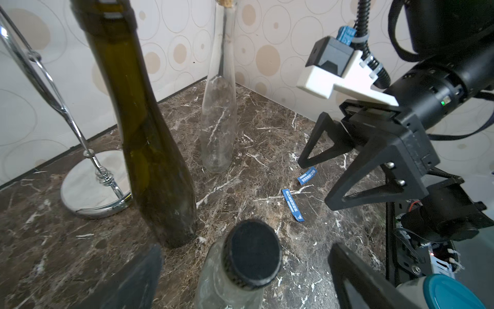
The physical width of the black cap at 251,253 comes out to 2.8 centimetres.
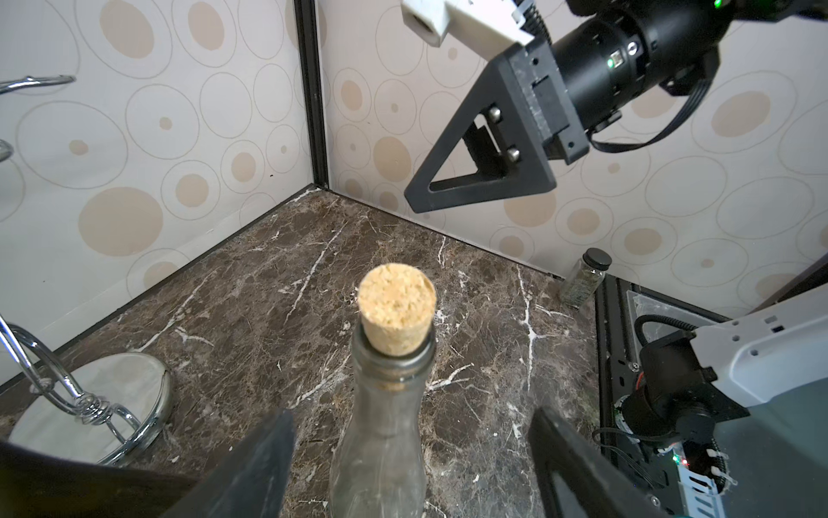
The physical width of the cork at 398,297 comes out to 2.1 centimetres.
